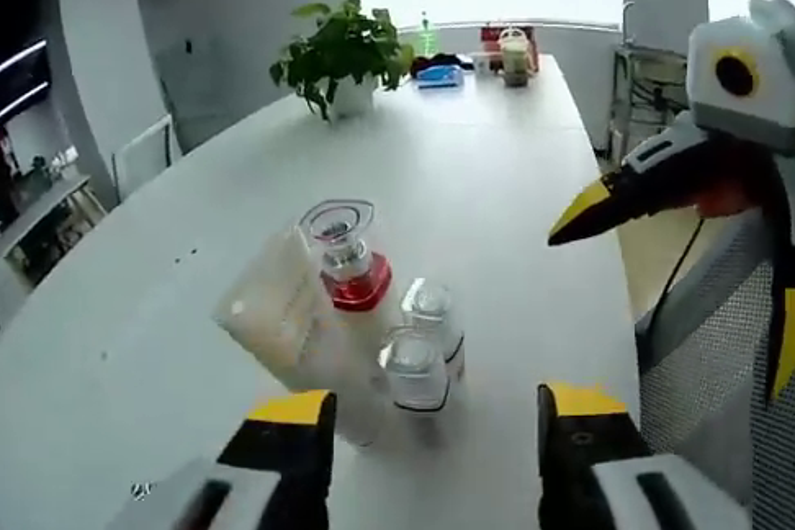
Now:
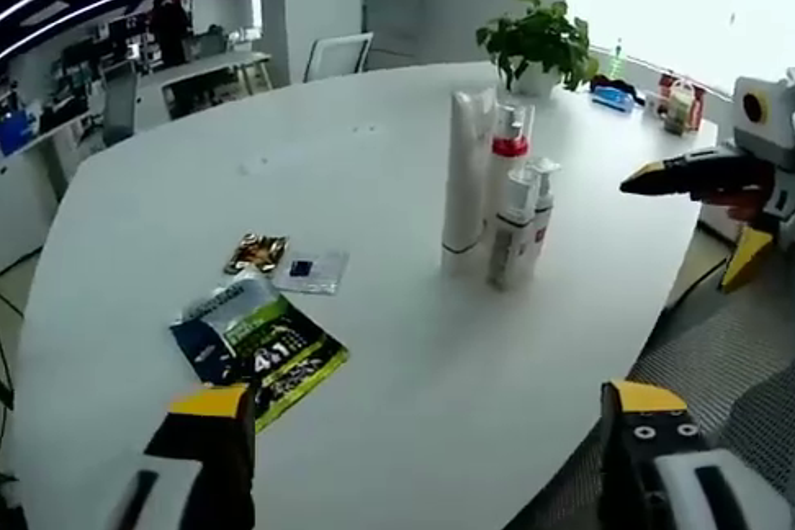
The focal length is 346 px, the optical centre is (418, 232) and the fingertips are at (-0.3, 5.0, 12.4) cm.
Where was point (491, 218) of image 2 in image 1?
[390, 407]
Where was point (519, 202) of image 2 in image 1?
[424, 390]
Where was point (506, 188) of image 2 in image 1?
[395, 382]
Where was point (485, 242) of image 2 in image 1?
[393, 423]
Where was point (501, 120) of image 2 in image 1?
[330, 262]
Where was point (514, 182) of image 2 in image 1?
[405, 377]
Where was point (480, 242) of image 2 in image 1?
[386, 425]
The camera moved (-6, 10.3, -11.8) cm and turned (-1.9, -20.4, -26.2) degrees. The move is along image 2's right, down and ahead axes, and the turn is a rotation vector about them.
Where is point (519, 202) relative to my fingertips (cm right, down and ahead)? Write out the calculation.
Match in image 1: (424, 390)
Lens distortion: small
Corrected for the turn = (424, 390) rotated by (1.9, 20.4, 26.2) degrees = (476, 396)
Disparity in y = 396 - 202 = 194 px
Pixels from centre = 396 - 232 = 164 px
Depth = (focal length * move down - pixels from centre * move ahead) / disparity = (346 * 10.3 - 164 * (-11.8)) / 194 = (3563.8 - (-1935.2)) / 194 = 5499 / 194 = 28.3 cm
Right of the camera: about 8.6 cm
Down from the camera: about -2.6 cm
Offset = (right, down, depth) - fingertips = (8.6, -2.6, 28.3) - (-0.3, 5.0, 12.4) = (8.9, -7.6, 15.9) cm
Would the fingertips close on that exact spot? no
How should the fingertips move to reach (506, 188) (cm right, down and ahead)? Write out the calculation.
Match in image 1: (395, 382)
Lens distortion: small
Corrected for the turn = (395, 382) rotated by (1.9, 20.4, 26.2) degrees = (453, 372)
Disparity in y = 372 - 188 = 184 px
Pixels from centre = 372 - 232 = 140 px
Depth = (focal length * move down - pixels from centre * move ahead) / disparity = (346 * 10.3 - 140 * (-11.8)) / 184 = (3563.8 - (-1652)) / 184 = 5215.8 / 184 = 28.3 cm
Right of the camera: about 7.4 cm
Down from the camera: about -3.6 cm
Offset = (right, down, depth) - fingertips = (7.4, -3.6, 28.3) - (-0.3, 5.0, 12.4) = (7.7, -8.6, 15.9) cm
Would the fingertips close on that exact spot? no
